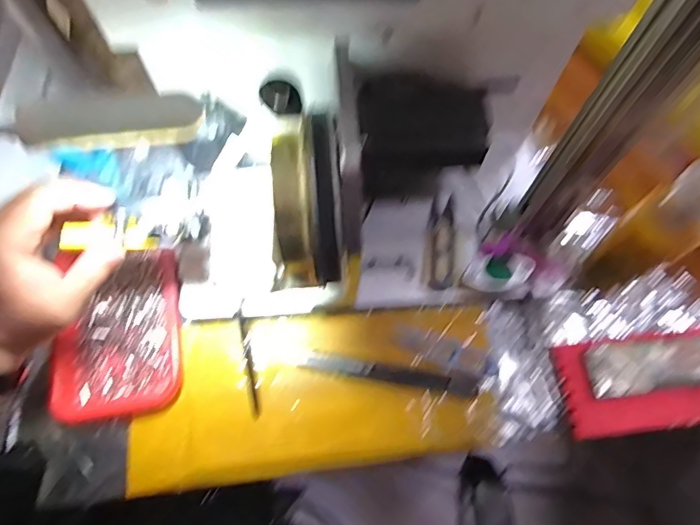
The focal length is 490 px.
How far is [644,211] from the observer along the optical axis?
1.264 ft

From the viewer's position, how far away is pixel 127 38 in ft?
1.085

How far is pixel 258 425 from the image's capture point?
41.6 cm

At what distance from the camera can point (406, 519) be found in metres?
0.525

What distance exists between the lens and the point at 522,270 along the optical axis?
0.428 metres

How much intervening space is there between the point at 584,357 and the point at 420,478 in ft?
0.763

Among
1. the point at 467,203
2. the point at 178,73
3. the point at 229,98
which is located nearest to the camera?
the point at 178,73

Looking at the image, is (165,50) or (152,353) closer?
(165,50)

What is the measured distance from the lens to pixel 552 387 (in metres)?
0.432

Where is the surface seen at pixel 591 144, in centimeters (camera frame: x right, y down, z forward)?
(16.0, -7.9, 32.3)

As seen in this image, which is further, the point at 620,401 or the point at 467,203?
the point at 467,203

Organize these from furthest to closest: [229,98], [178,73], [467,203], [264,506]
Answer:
1. [264,506]
2. [467,203]
3. [229,98]
4. [178,73]

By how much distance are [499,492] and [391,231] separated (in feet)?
1.071

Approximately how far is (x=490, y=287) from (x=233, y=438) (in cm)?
25.5

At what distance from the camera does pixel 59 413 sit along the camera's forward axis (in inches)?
15.97

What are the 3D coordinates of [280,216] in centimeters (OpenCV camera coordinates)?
(-4.2, -2.8, 29.8)

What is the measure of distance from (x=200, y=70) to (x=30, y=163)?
0.169 metres

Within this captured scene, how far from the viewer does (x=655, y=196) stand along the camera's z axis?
0.377 m

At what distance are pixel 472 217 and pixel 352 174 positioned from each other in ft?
0.753

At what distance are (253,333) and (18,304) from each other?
0.591ft

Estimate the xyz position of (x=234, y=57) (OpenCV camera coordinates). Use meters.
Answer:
(-0.096, -0.172, 0.407)

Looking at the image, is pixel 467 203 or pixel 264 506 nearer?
pixel 467 203

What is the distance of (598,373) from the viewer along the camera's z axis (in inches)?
16.79
